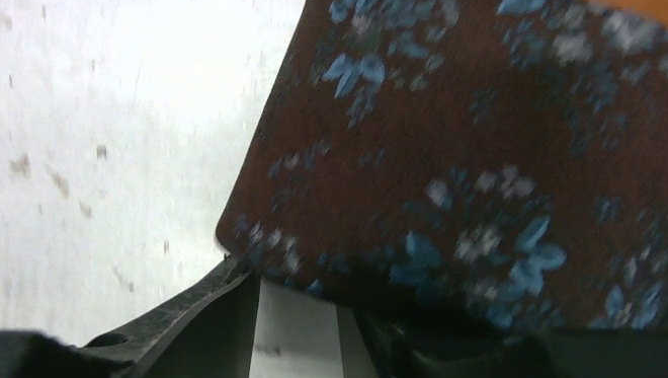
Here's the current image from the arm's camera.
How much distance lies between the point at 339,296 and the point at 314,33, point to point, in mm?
About 61 mm apart.

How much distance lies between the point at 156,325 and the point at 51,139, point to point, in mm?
About 111 mm apart.

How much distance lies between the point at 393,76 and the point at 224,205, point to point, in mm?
About 79 mm apart.

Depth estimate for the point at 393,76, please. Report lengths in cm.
The point at 393,76 sits about 9.9 cm away.

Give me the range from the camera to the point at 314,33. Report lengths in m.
The depth is 0.106 m.

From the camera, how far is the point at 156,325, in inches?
It's 3.1 in away.

